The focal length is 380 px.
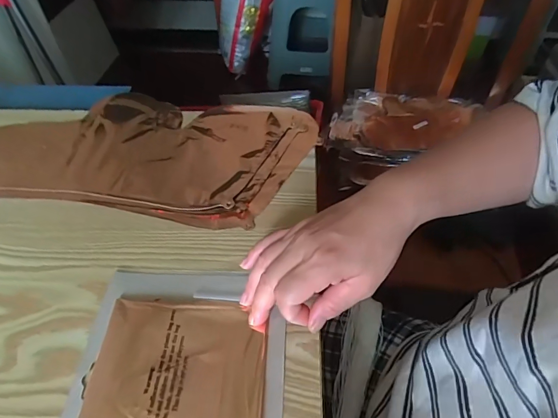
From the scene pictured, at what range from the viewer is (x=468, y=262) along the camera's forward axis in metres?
0.79

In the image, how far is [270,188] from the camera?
1.403 ft

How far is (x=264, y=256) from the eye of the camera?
31.2cm

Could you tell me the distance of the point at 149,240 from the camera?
0.39 meters

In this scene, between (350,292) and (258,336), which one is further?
(258,336)

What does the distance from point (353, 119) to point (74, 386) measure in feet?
2.49

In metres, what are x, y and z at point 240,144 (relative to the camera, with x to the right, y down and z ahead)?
(-0.048, -0.082, 0.479)

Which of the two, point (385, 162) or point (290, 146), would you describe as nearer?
point (290, 146)

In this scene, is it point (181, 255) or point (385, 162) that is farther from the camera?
point (385, 162)

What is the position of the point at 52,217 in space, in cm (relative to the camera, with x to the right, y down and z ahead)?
(-24.7, 1.0, 41.0)

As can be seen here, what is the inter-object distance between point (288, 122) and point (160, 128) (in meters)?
0.17

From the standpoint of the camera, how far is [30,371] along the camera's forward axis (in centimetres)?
30.6

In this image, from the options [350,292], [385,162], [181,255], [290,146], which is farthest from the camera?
[385,162]

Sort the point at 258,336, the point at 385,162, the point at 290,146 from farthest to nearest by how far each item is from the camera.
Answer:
the point at 385,162 > the point at 290,146 > the point at 258,336

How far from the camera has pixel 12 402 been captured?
0.954 ft

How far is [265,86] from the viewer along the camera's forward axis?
2369mm

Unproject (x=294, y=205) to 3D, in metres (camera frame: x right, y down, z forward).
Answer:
(0.017, -0.003, 0.411)

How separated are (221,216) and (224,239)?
1.25 inches

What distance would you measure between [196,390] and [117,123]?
1.225 ft

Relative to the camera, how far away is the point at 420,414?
0.34 m

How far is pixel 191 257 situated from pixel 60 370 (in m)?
0.14

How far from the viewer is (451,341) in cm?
33.3

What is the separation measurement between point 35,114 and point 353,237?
493 mm
